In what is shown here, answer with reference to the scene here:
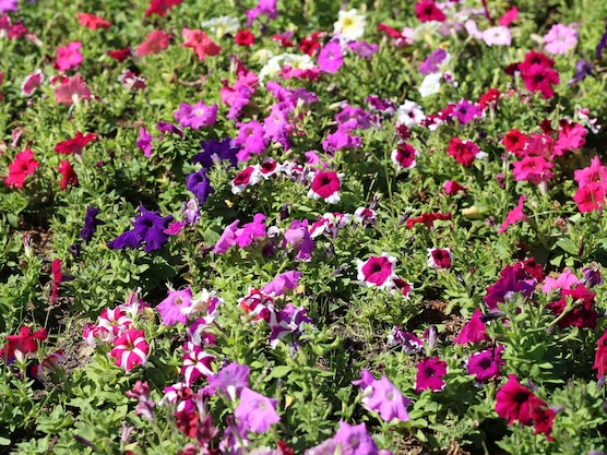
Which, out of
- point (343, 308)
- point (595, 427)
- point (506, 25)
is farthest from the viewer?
point (506, 25)

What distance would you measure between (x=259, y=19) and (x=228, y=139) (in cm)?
183

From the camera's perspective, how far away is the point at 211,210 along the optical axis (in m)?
4.76

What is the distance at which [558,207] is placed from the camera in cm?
472

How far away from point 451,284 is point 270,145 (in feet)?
4.62

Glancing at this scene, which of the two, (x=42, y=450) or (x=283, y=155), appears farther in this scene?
(x=283, y=155)

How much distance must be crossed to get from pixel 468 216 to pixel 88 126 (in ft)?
7.90

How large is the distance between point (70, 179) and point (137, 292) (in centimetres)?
105

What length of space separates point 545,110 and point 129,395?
3293mm

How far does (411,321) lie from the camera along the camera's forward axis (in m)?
4.24

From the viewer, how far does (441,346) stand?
12.7ft

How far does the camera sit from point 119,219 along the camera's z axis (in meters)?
4.70

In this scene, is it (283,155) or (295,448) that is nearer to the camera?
(295,448)

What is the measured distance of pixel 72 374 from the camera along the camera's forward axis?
155 inches

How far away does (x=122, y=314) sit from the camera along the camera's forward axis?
402 centimetres

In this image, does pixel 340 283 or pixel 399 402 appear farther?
pixel 340 283

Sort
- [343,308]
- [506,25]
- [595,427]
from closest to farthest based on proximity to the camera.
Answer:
[595,427]
[343,308]
[506,25]

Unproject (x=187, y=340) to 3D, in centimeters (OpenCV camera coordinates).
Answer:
(-54, 53, 416)

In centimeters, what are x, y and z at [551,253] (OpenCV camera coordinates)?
(128, 14, 459)

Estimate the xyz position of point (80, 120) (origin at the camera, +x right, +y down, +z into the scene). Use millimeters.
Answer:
(-1357, -650, 5417)

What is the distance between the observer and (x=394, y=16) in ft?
21.8

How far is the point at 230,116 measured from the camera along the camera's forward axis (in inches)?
205

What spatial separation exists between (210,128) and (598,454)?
3000 millimetres
